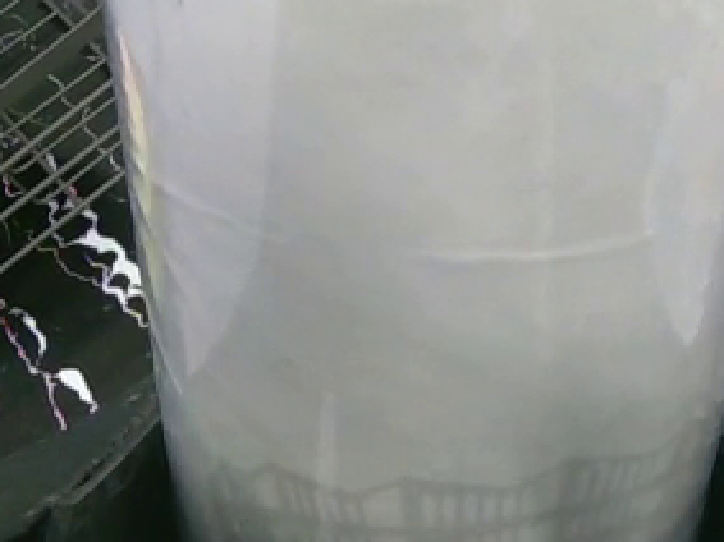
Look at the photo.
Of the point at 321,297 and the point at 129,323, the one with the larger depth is the point at 129,323.
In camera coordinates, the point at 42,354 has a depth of 49.3 centimeters.
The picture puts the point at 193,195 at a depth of 8.1 centimeters.
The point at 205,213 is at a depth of 8.1 centimeters.
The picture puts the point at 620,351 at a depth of 8.2 centimeters.
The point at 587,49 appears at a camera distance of 6.8 centimeters.
